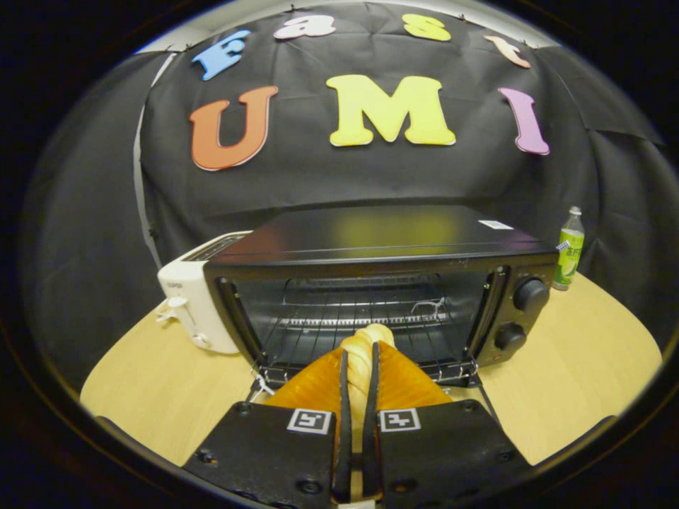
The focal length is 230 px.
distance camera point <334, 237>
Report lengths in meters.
0.219

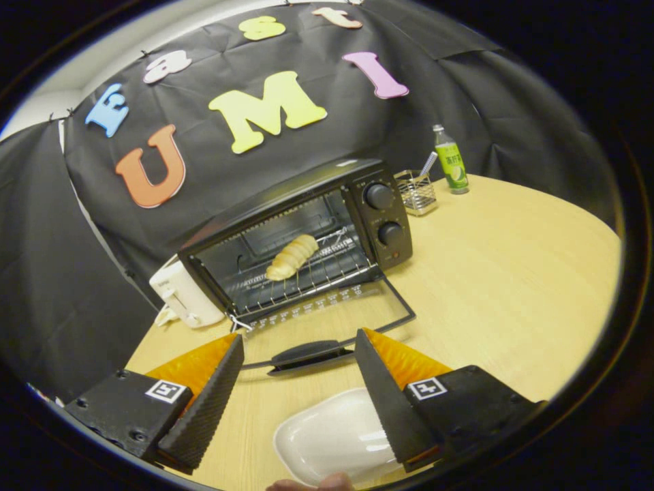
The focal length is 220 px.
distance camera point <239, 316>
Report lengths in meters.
0.319

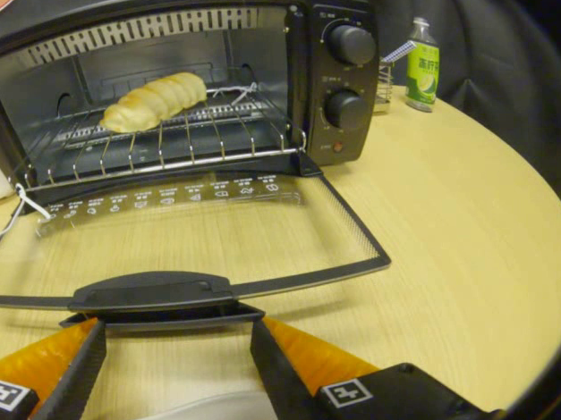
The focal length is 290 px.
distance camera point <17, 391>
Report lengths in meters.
0.041

